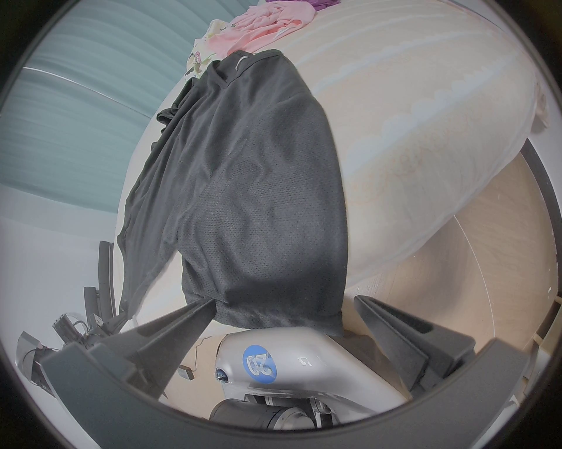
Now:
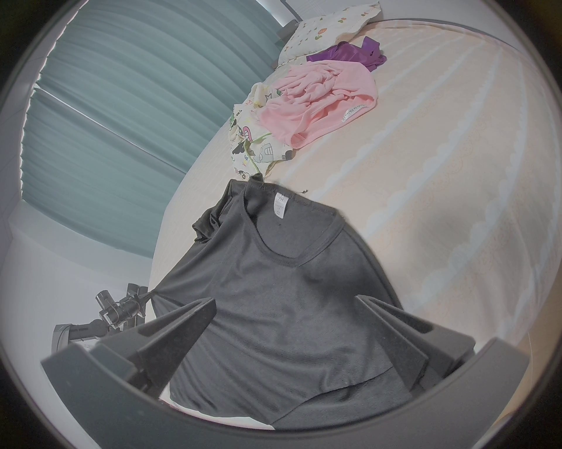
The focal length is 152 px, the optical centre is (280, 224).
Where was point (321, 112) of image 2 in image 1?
[260, 34]
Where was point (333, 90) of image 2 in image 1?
[277, 21]
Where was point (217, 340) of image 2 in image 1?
[150, 221]
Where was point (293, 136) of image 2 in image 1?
[230, 51]
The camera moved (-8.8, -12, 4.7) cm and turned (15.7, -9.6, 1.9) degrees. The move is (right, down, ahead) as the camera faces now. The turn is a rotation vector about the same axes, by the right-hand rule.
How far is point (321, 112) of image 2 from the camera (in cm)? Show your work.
In image 1: (260, 34)
Lens distortion: too large to triangulate
Depth by eye ≈ 22.8 cm
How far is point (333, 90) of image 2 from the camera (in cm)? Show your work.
In image 1: (277, 21)
Lens distortion: too large to triangulate
Depth by eye ≈ 22.6 cm
